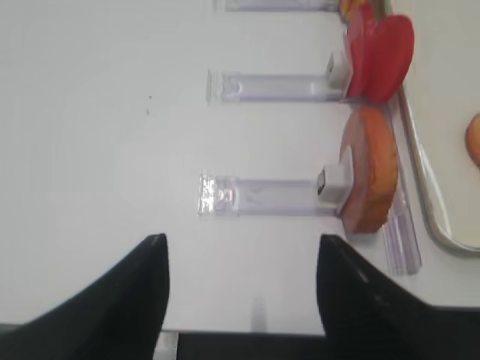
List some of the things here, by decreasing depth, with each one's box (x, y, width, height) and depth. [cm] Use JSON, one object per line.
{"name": "clear plastic tube", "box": [206, 71, 139, 33], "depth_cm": 40.2}
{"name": "beige tray", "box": [387, 0, 93, 252], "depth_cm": 39.0}
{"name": "clear plastic tube", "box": [198, 174, 138, 42], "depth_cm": 34.3}
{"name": "clear plastic tube", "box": [383, 181, 39, 94], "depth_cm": 31.3}
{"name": "orange round disc", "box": [340, 107, 58, 126], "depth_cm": 25.3}

